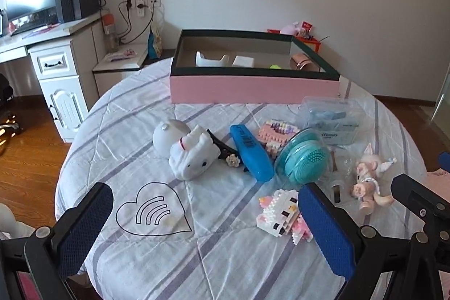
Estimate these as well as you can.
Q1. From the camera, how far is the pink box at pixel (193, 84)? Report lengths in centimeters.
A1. approximately 33.0 cm

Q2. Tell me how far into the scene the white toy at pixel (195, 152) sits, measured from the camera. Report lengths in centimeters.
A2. approximately 20.7 cm

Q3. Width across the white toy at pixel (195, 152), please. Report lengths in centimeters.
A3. approximately 4.8 cm

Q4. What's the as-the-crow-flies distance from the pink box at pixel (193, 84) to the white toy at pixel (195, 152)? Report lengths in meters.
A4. approximately 0.149 m

